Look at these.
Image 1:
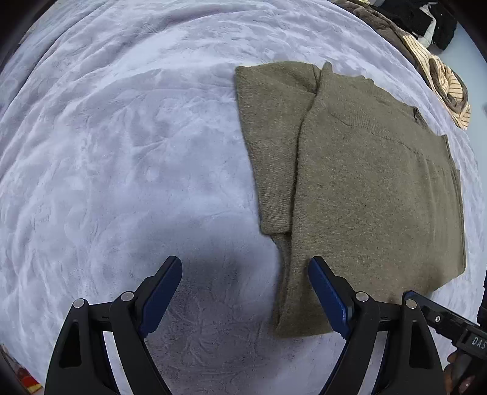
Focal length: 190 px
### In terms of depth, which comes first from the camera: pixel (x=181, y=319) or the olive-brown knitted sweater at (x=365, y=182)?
pixel (x=181, y=319)

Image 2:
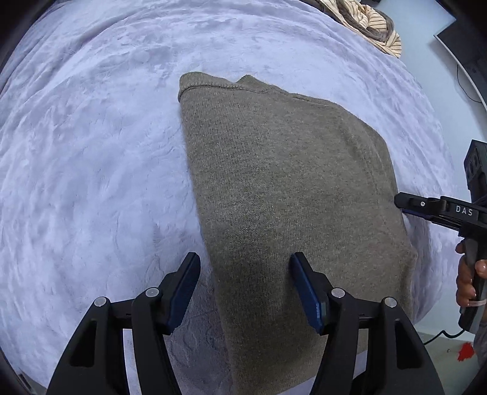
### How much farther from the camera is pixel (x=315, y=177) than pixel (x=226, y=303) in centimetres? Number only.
2.5

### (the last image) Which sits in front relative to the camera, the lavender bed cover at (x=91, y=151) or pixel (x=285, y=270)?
pixel (x=285, y=270)

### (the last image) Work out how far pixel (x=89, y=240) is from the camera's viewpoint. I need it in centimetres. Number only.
12.5

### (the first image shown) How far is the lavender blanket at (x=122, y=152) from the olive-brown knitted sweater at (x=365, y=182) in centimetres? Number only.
22.5

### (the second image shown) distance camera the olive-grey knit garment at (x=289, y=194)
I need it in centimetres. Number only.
11.9

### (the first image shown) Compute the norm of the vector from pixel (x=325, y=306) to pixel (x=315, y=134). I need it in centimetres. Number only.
13.7

